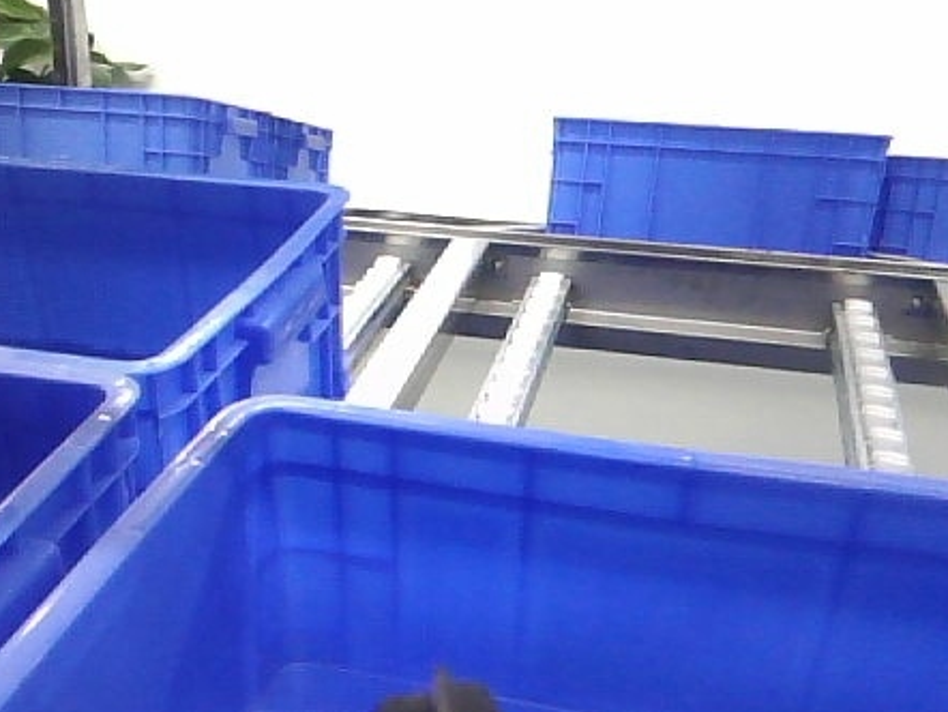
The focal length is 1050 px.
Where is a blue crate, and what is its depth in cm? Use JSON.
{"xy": [631, 181], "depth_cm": 144.5}
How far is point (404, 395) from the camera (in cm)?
86.9
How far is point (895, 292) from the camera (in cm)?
104.8
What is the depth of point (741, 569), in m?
0.47
